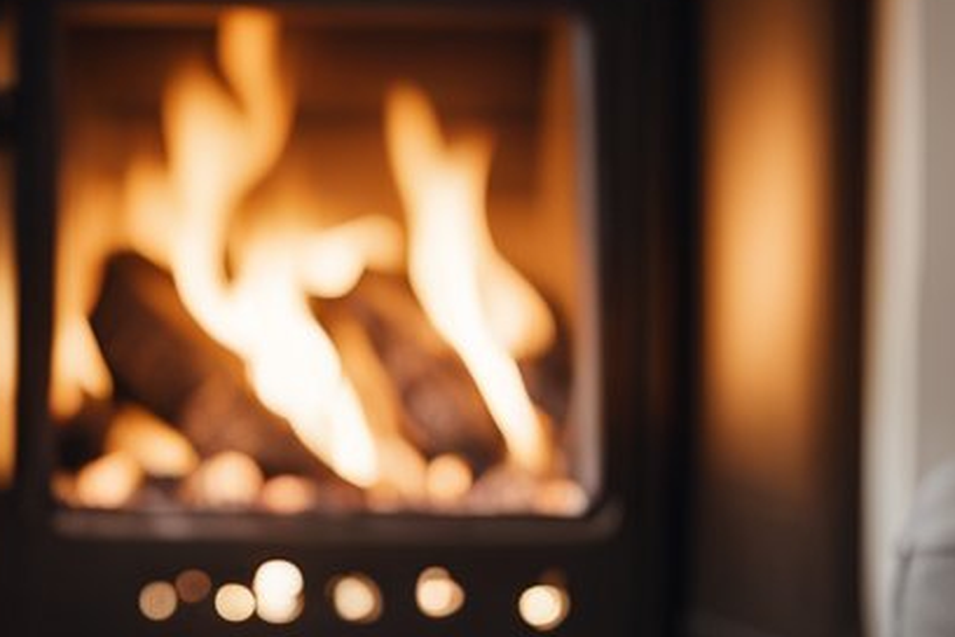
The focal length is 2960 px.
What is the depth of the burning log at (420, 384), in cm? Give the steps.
Edges: (359, 276), (480, 475)
Actual size ~ 24.2 cm
Apparent size = sqrt((480 - 359)**2 + (475 - 276)**2) = 233 px
Depth = focal length * actual size / apparent size = 2960 * 24.2 / 233 = 307.4 cm
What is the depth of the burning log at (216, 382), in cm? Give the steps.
Edges: (122, 248), (314, 480)
Actual size ~ 31.0 cm
Apparent size = sqrt((314 - 122)**2 + (480 - 248)**2) = 301 px
Depth = focal length * actual size / apparent size = 2960 * 31.0 / 301 = 304.9 cm
